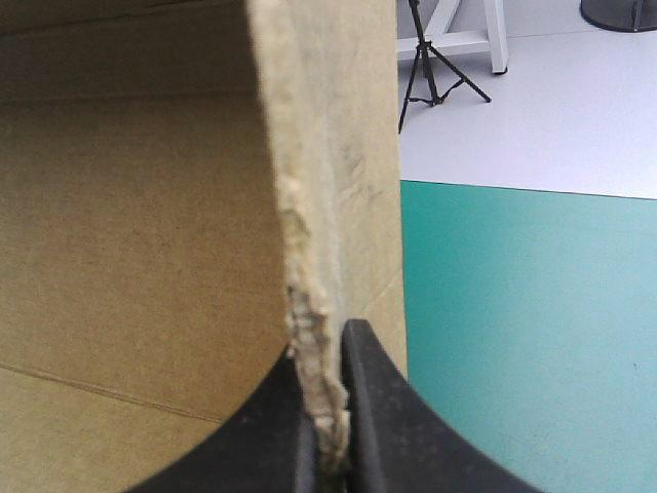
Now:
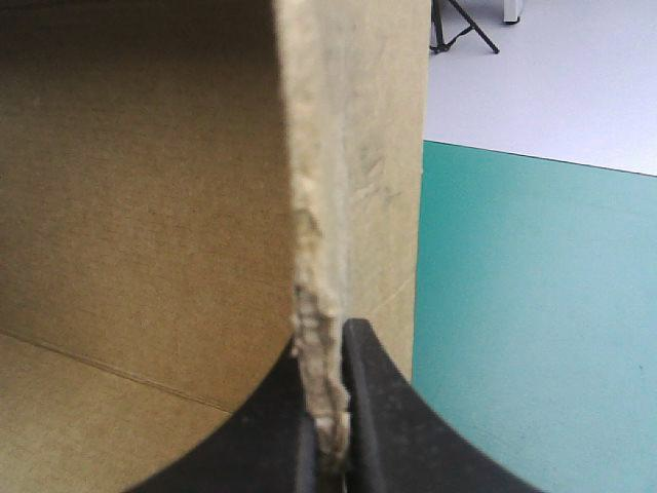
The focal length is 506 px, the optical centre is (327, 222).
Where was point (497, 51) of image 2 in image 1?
[489, 100]
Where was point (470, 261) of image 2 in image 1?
[474, 283]
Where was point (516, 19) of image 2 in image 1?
[504, 69]
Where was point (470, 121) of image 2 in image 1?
[469, 166]
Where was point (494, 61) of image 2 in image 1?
[486, 109]
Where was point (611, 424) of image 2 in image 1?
[611, 416]
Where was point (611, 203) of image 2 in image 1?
[594, 223]
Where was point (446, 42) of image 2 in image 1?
[439, 95]
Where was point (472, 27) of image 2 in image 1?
[463, 80]
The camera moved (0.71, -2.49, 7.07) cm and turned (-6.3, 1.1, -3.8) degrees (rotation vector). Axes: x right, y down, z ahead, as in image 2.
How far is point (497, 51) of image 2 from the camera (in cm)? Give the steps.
Match in image 1: (489, 100)
Lens distortion: small
Without the rotation = (489, 100) rotated by (6.3, -1.1, 3.8) degrees = (493, 51)
Shift in x = 493 - 497 = -4 px, too small to triangulate
Estimated depth ≈ 209.2 cm
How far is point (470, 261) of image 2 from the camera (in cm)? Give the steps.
Match in image 1: (474, 283)
Lens distortion: small
Without the rotation = (474, 283) rotated by (6.3, -1.1, 3.8) degrees = (460, 236)
Shift in y = 236 - 261 = -25 px
Pixels from centre = 236 - 222 = 14 px
Depth = (focal length × move down - pixels from centre × move ahead) / shift = (506 × (-2.49) - 14 × 7.07) / (-25) = (-1259.94 - 98.98) / (-25) = -1358.92 / (-25) = 54.4 cm
